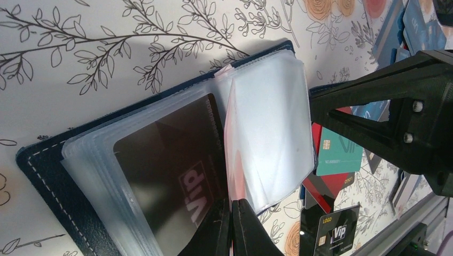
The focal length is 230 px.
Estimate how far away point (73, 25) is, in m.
0.088
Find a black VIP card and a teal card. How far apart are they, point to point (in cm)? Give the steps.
Black VIP card: at (170, 154), depth ≈ 10.1 cm
Teal card: at (340, 152), depth ≈ 21.5 cm
Difference in the image plane ≈ 13.1 cm
Depth difference = 21.5 - 10.1 = 11.4 cm
Distance = √(difference in the image plane² + depth difference²) = √(13.1² + 11.4²) = 17.4 cm
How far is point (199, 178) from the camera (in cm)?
11.2
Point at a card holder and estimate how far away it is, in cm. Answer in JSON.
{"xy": [40, 157], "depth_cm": 8.6}
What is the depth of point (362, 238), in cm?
28.7
